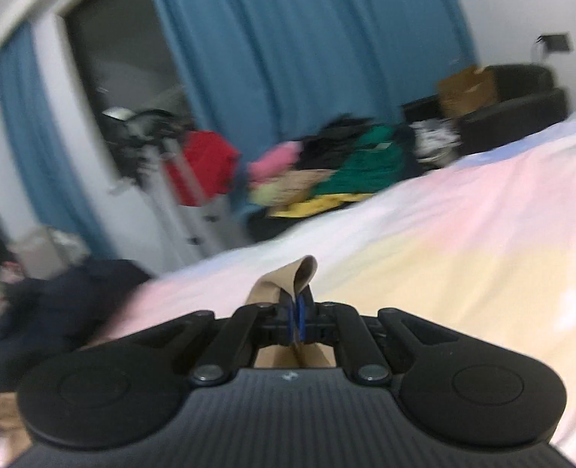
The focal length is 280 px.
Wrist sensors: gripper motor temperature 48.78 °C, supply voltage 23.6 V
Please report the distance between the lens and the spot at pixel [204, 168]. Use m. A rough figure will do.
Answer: 1.11
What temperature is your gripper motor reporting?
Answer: My gripper motor is reporting 48.78 °C.
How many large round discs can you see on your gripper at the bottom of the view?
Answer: Two
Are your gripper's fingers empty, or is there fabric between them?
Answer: Fabric between them
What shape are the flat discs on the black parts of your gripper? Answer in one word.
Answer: Round
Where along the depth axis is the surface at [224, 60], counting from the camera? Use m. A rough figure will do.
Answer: 1.18
